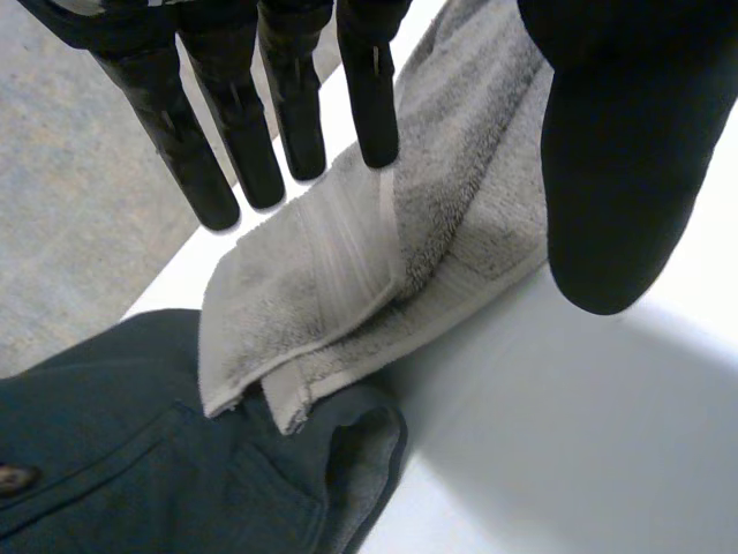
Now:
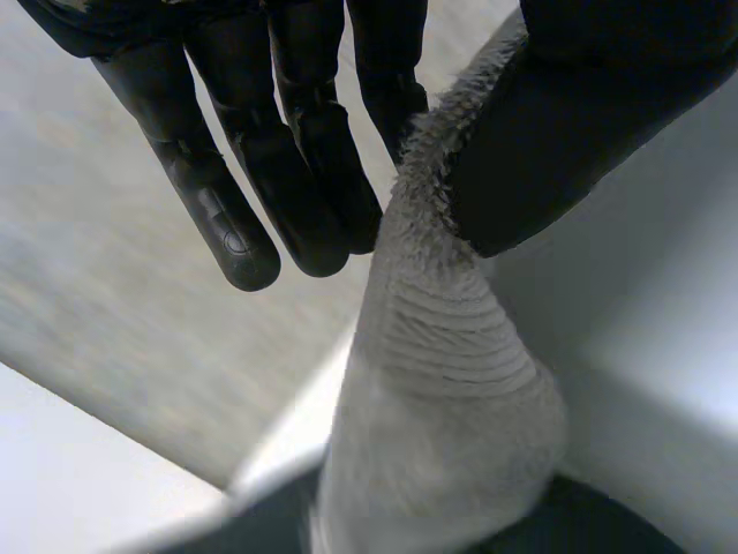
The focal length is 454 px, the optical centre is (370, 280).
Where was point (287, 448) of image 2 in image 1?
hidden
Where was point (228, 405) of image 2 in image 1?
[43, 316]
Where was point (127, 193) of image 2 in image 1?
out of view
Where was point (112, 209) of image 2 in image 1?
out of view
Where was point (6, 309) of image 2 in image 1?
out of view
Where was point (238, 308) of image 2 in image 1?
[48, 211]
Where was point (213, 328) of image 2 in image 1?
[18, 231]
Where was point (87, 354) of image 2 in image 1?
out of view
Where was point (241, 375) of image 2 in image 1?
[57, 284]
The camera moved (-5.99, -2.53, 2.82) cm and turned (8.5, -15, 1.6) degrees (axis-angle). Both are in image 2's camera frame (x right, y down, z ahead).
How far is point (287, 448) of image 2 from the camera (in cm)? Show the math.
In image 1: hidden, so can't triangulate
Depth ≈ 55.0 cm
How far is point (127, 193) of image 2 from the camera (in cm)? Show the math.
In image 1: out of view, so can't triangulate
Depth ≈ 55.1 cm
